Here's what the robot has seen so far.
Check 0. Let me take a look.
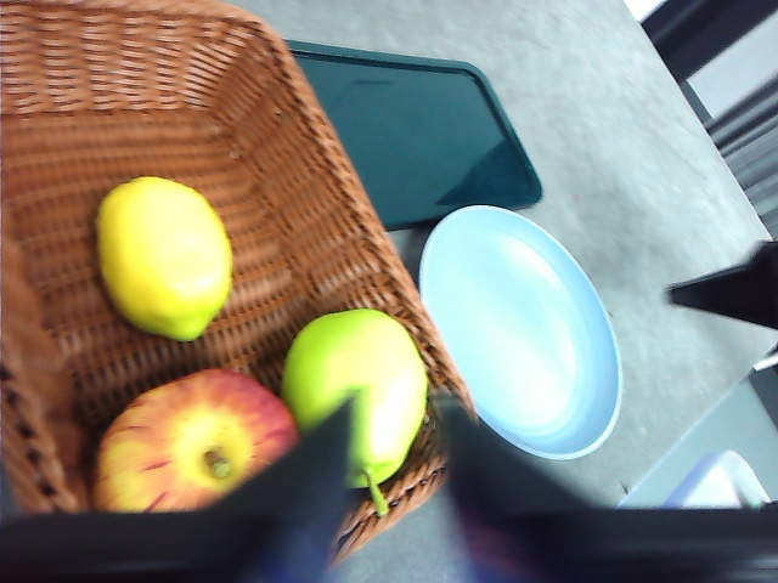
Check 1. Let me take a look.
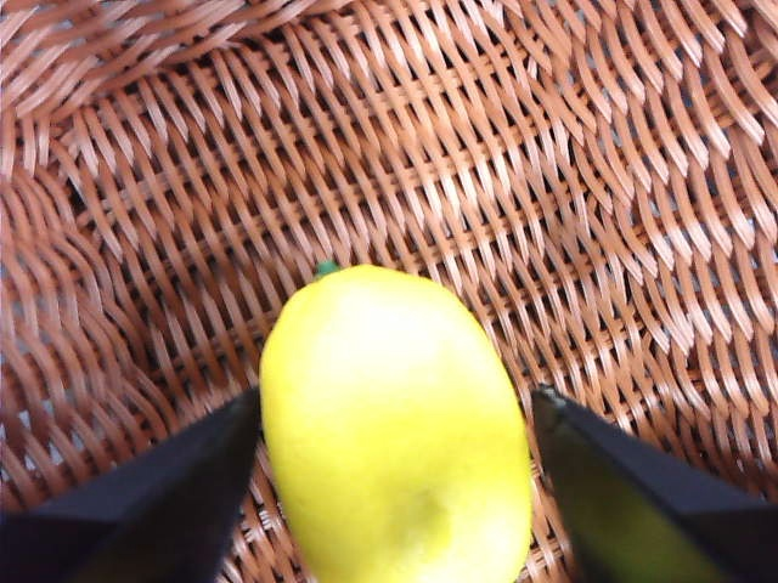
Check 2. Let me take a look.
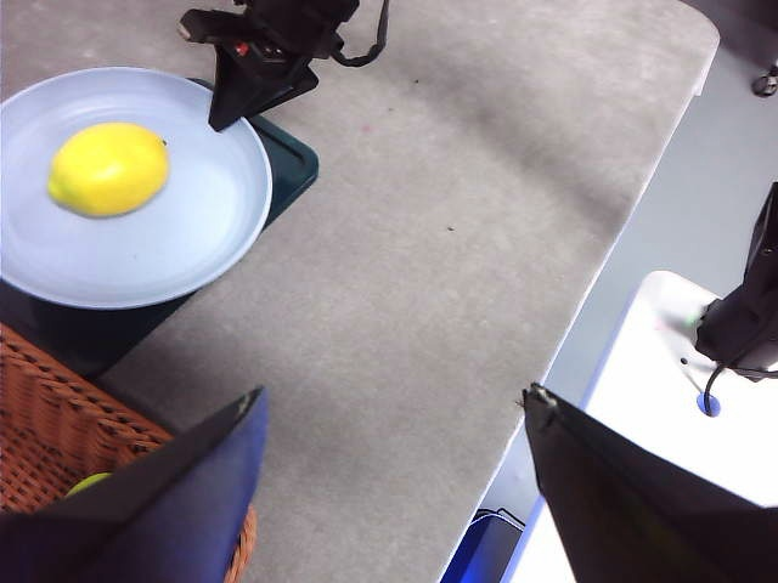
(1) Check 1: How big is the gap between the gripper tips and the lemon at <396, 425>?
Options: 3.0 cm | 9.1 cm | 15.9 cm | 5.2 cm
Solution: 3.0 cm
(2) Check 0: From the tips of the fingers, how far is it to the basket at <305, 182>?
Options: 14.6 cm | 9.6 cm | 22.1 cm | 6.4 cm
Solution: 22.1 cm
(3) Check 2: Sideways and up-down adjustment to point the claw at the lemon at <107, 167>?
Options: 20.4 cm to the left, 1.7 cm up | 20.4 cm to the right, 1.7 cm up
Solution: 20.4 cm to the left, 1.7 cm up
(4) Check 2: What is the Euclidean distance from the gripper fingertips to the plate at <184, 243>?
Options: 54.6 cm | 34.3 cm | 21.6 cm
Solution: 34.3 cm
